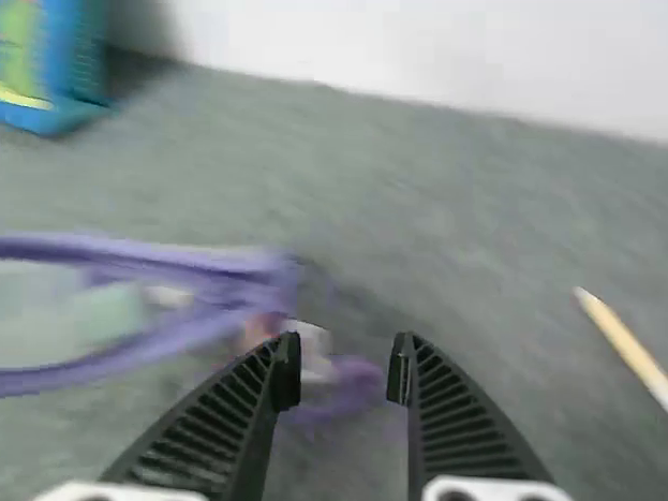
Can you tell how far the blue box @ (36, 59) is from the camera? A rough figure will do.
44 centimetres.
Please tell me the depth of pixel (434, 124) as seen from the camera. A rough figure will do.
Pixel (434, 124) sits about 40 centimetres away.
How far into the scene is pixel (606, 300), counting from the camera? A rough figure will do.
It's about 28 centimetres away.
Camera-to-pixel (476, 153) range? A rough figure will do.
The depth is 37 centimetres.
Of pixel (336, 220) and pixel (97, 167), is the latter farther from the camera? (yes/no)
Yes.
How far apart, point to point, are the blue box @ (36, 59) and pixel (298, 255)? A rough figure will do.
I get 32 centimetres.
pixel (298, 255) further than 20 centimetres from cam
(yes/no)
Yes.
